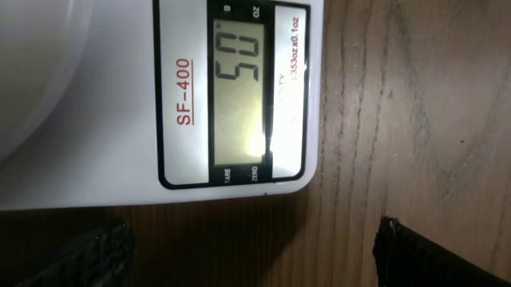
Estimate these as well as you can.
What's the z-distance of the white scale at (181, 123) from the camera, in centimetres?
Roughly 9.0 cm from the viewpoint.

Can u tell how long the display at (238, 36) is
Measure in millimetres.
51 mm or so.

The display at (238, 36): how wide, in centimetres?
1.8 cm

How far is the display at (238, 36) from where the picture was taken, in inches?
It's about 3.6 in away.

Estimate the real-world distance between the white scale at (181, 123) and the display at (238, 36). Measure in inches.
roughly 1.5 in

